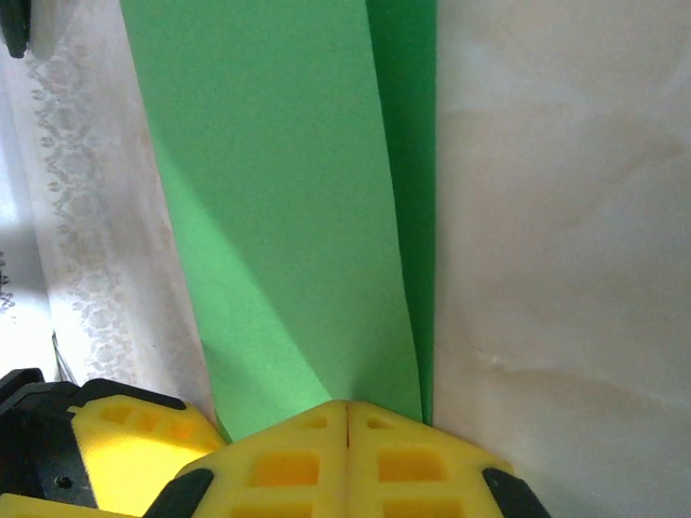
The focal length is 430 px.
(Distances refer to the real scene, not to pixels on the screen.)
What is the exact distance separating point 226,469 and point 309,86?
0.067 m

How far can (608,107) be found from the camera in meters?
0.048

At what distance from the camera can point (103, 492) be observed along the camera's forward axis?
153mm

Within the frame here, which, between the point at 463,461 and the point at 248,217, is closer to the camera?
the point at 463,461

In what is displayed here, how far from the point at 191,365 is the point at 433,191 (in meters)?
0.142

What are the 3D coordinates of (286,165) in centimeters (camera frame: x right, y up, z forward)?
(-1.2, 2.1, 9.0)

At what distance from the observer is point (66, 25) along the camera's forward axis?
222 mm

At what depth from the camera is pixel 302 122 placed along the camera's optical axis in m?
0.083

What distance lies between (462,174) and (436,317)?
0.081 feet

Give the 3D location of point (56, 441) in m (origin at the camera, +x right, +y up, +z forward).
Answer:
(-0.102, -0.063, 0.148)

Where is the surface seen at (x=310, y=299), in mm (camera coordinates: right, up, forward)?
(-8, -8, 95)

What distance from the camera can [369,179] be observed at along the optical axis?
0.242 feet

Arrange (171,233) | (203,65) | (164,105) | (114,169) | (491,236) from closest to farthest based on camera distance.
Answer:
1. (491,236)
2. (203,65)
3. (164,105)
4. (171,233)
5. (114,169)

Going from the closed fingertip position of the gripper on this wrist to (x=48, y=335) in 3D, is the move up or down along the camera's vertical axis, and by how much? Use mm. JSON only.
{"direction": "down", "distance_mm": 68}

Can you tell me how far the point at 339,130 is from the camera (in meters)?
0.076

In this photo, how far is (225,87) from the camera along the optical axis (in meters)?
0.100

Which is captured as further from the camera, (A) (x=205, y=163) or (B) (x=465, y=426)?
(A) (x=205, y=163)

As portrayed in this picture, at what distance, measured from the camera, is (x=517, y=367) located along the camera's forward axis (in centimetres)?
6.3

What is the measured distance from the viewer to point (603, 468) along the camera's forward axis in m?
0.057

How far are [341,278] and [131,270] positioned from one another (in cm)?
17.1

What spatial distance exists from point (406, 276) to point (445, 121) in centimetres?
2.6

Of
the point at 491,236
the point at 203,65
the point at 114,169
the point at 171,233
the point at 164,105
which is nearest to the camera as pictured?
the point at 491,236

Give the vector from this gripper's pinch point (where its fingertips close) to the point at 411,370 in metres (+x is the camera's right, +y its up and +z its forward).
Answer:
(0.012, 0.016, -0.015)

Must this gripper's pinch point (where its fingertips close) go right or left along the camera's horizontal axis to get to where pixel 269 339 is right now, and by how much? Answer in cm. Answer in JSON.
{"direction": "left", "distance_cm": 2.1}

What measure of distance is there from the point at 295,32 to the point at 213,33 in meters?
0.032

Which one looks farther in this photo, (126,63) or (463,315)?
(126,63)

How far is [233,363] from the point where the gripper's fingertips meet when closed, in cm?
5.5
